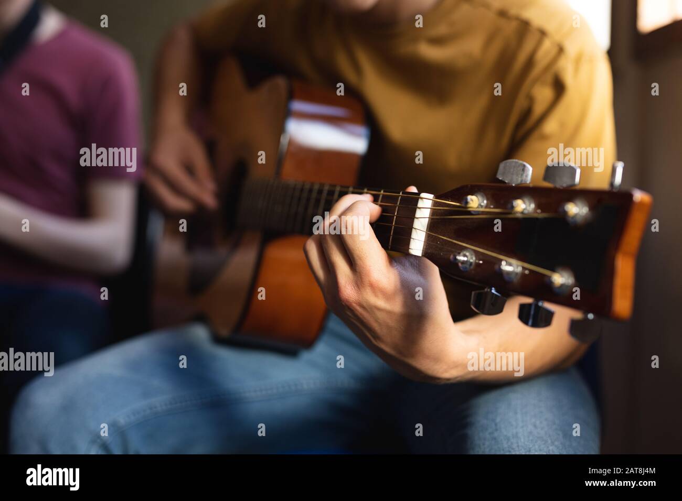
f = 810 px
**Question:** Measure the width of the guitar neck from the image.
**Answer:** About 4.7 centimetres, judging by the image.

